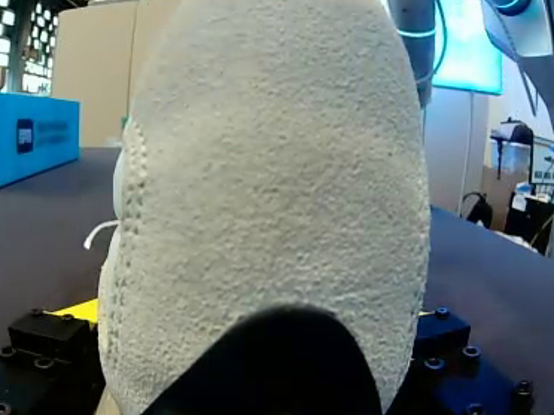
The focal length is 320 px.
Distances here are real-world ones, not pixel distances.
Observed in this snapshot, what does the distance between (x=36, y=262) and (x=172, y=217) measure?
0.197 m

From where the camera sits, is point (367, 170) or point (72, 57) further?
point (72, 57)

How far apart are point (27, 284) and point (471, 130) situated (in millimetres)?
2294

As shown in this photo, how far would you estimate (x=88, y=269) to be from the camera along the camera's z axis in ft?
0.592

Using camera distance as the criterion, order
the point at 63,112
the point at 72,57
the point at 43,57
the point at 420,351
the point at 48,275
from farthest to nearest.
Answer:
the point at 43,57, the point at 72,57, the point at 63,112, the point at 48,275, the point at 420,351

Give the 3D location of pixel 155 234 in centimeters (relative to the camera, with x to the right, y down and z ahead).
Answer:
(-2.0, 0.5, 5.0)

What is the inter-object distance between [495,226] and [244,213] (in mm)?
2868

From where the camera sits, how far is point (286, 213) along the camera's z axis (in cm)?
5.1

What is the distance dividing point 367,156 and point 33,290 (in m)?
0.190

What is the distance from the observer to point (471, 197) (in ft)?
7.546

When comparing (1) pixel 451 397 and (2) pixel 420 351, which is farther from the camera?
(2) pixel 420 351

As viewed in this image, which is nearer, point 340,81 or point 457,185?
point 340,81

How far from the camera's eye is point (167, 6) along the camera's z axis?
6.588ft

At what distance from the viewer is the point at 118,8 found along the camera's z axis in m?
1.971

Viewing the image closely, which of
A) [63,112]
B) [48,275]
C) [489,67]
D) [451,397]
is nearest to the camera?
[451,397]

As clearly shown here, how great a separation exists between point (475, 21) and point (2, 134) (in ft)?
7.158

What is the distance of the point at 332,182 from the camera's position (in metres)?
0.053

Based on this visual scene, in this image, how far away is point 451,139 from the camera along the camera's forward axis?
7.583 ft

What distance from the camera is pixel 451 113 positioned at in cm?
224.6

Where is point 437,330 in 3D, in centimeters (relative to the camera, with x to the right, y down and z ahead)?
(4.3, 3.4, 7.2)

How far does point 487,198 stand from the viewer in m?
2.323

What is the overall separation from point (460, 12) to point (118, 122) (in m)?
2.626

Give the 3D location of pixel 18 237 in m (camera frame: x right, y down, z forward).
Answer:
(-0.217, 0.032, 0.201)
